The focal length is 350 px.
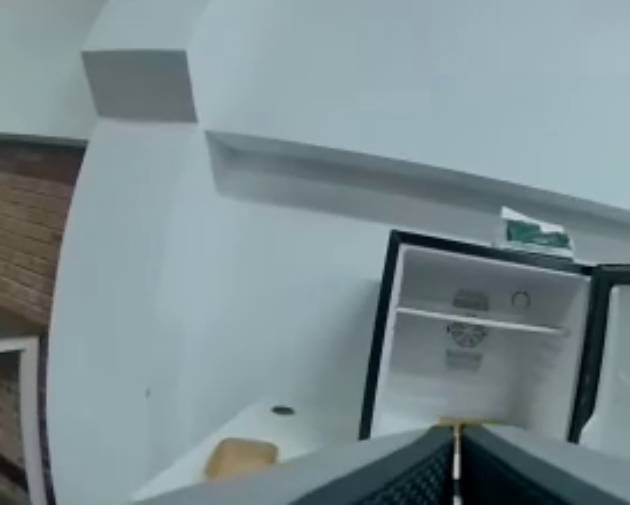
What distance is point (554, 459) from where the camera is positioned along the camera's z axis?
0.064 m

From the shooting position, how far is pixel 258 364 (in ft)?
3.584

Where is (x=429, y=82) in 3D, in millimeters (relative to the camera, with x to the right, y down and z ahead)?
(294, -493, 908)

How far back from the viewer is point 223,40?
1.003 metres

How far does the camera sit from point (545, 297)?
2.236 ft

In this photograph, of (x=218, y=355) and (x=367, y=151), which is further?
(x=218, y=355)

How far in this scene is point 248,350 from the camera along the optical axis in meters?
1.104

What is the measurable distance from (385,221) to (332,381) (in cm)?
50.3

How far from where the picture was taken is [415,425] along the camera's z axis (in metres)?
0.761

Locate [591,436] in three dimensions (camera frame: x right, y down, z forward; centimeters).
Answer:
(42.9, 32.3, 41.2)

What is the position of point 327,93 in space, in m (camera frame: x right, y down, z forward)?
(0.015, -0.445, 0.975)

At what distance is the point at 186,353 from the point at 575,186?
4.178 feet

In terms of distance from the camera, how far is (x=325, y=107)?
97.1cm

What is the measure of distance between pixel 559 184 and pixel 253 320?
3.237 feet

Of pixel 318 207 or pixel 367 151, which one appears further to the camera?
pixel 318 207

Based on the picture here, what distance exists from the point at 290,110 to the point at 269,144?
0.115m

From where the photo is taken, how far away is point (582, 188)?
0.767 meters

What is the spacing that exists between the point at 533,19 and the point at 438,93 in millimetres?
461

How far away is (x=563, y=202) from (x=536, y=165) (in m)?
0.156

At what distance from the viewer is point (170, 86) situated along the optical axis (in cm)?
98.1
